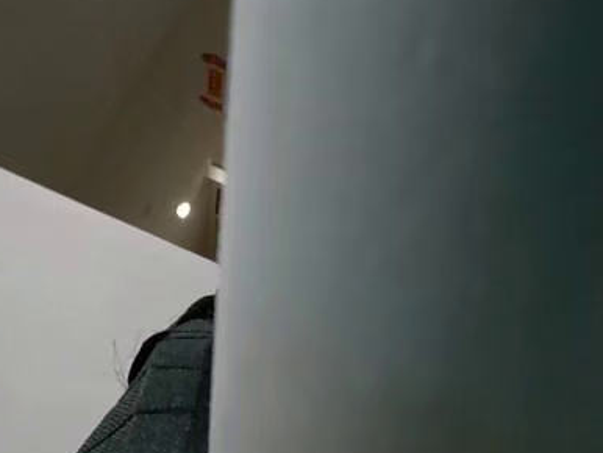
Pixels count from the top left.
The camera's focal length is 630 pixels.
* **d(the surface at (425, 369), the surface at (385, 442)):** 0.8cm
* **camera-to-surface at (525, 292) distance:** 5.9cm
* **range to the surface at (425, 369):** 6.0cm
